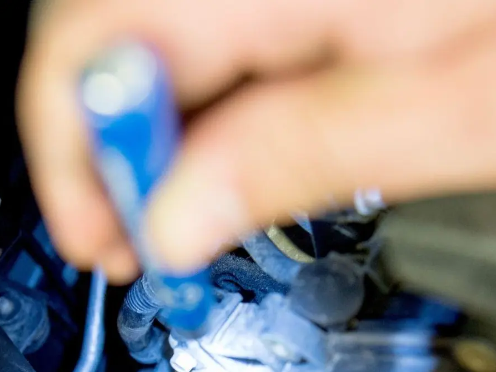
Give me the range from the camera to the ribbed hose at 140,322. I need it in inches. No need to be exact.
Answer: 12 inches
